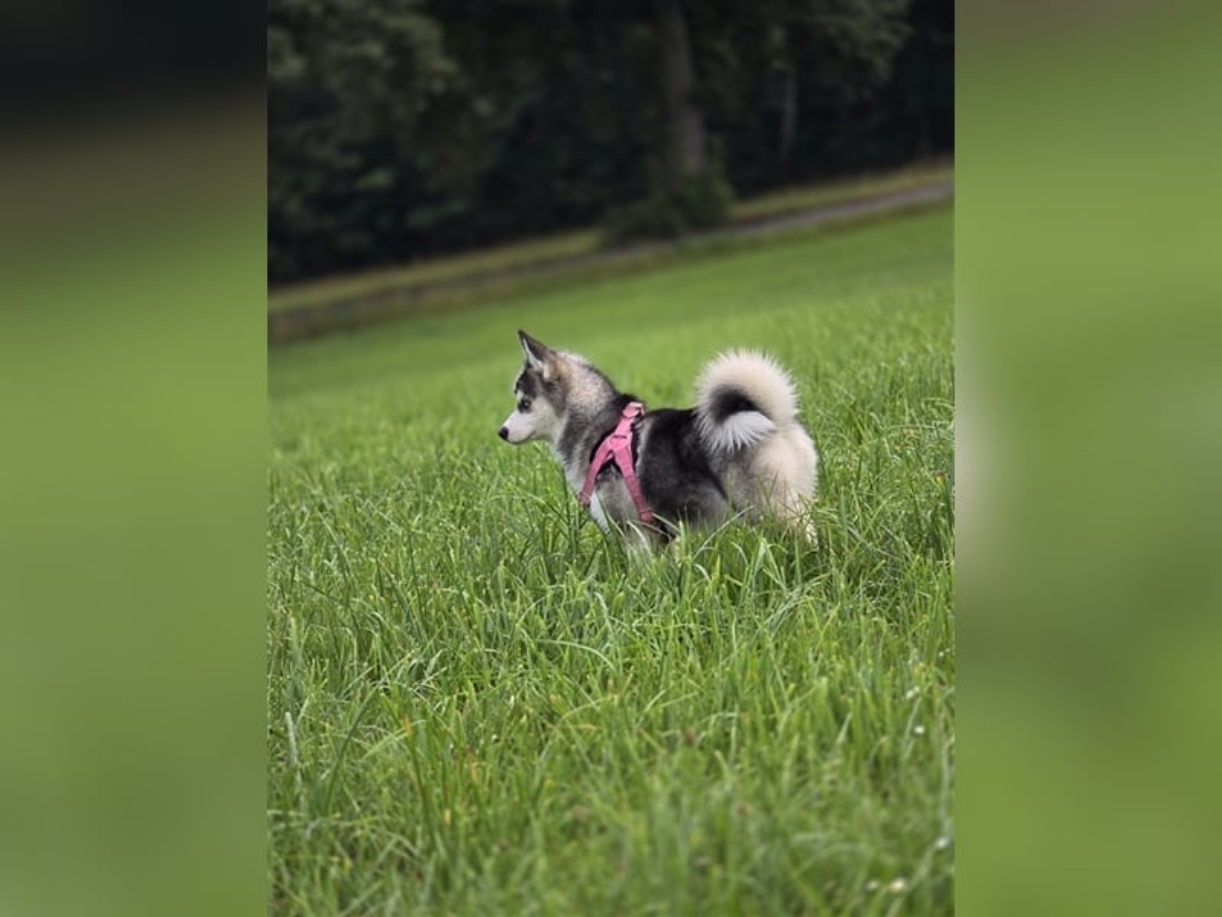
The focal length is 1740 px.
the husky-like dog @ (671, 442) to the pink harness @ (620, 459) straight line: 0.3 ft.
the husky-like dog @ (671, 442) camera depth: 8.8 ft.
max dimension of the husky-like dog @ (671, 442): 1.5 ft.
